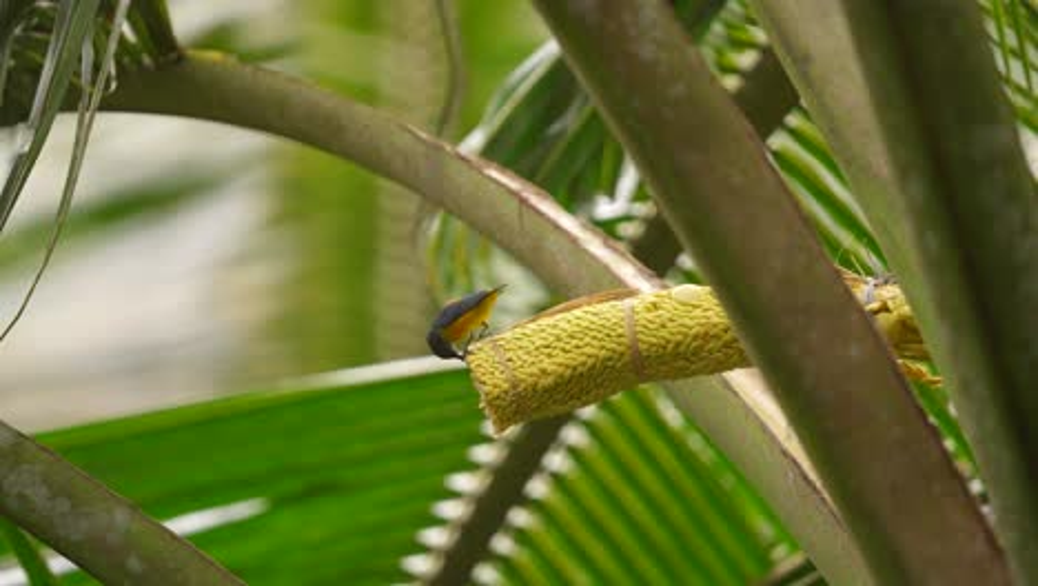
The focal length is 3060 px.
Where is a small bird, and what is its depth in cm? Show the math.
Pixel: (462, 322)
Opposite edges: (433, 351), (502, 285)
Size in the image = √((502 − 433)² + (351 − 285)²) = 95 px
Physical size ≈ 8.0 cm
Distance from the camera = focal length × physical size ÷ size in the image = 3060 × 8.0 ÷ 95 = 257.7 cm
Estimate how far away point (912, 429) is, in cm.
213.5
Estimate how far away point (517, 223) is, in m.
2.979
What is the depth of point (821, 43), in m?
2.303
